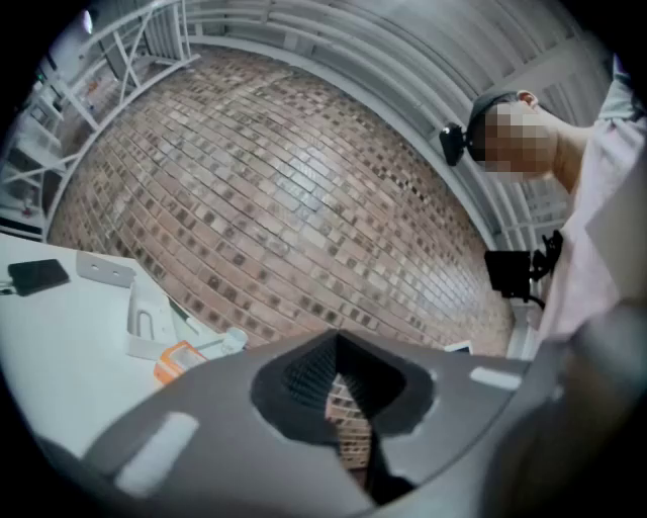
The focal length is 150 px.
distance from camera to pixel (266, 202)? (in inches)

Pixel (266, 202) lies at roughly 22.3 in from the camera.

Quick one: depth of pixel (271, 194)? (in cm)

Measured from the camera, pixel (271, 194) is 57.5 cm away.

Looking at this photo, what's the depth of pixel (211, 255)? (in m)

Measured from the camera, pixel (211, 255) is 0.492 m away.

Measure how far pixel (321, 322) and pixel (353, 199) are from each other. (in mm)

Measured point to point, pixel (321, 322) and pixel (353, 199) are 559 mm apart.

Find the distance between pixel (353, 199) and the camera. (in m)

The distance from the camera to pixel (353, 199) is 0.680 m.

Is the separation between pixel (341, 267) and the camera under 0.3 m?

no

